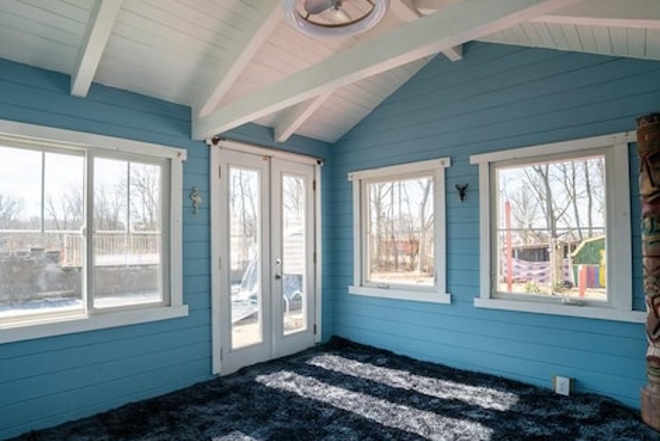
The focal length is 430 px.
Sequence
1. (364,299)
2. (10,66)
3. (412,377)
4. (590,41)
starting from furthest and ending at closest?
1. (364,299)
2. (412,377)
3. (590,41)
4. (10,66)

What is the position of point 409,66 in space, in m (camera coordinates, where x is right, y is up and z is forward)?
(0.74, 1.47, 4.24)

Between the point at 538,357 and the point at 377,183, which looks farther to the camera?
the point at 377,183

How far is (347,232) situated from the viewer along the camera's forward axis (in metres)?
4.92

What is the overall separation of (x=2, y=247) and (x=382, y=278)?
11.2 feet

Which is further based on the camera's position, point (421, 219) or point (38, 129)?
point (421, 219)

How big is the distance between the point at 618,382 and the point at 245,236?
3.15 meters

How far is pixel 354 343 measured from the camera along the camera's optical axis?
4736 mm

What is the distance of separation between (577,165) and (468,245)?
1.05 meters

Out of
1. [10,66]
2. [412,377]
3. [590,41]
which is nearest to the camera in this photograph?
[10,66]

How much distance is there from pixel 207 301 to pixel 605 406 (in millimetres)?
3078

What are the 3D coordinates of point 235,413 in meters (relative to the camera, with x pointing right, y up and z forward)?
(-0.69, -1.38, 3.00)

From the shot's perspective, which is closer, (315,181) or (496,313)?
(496,313)

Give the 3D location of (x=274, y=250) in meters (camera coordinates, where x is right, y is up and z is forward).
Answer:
(-0.58, -0.31, 4.35)

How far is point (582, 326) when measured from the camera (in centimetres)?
339

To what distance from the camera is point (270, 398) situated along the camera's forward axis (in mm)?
3285

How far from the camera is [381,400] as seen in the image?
10.8ft

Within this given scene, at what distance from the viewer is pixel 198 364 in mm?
3585

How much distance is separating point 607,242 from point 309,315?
2774 mm

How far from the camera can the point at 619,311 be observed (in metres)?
3.24

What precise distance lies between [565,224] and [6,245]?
13.2 ft

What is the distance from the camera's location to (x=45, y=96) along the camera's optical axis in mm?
2737

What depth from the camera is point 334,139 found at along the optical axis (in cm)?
499
